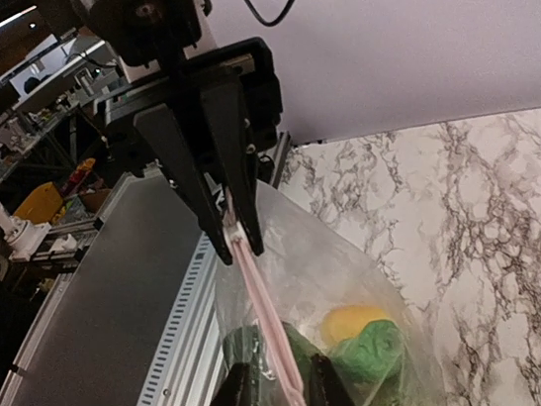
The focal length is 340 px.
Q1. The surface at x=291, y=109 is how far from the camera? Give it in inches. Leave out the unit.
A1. 29.8

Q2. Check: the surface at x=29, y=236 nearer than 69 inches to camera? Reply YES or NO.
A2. YES

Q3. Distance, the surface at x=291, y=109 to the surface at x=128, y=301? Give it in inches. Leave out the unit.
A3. 21.1

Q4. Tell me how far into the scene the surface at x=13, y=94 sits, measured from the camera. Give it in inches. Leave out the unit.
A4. 103.8

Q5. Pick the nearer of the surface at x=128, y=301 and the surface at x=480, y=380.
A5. surface at x=480, y=380

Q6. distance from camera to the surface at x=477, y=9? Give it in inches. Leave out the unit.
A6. 20.0

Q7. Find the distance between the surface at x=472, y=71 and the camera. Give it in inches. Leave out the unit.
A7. 23.4

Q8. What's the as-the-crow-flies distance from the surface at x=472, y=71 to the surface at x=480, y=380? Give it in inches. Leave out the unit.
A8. 23.3

